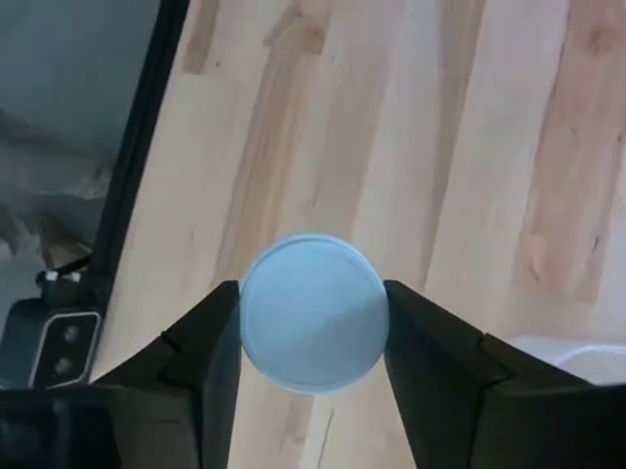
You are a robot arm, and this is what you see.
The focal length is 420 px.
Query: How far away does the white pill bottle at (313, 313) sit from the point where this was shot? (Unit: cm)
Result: around 9.8 centimetres
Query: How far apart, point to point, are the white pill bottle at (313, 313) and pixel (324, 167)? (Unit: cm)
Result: around 17.2 centimetres
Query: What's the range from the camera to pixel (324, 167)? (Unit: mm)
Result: around 260 millimetres
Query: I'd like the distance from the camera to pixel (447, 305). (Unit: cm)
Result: around 24.5 centimetres
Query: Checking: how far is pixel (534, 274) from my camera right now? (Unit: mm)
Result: around 243 millimetres
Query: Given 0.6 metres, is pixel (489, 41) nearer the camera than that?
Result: yes
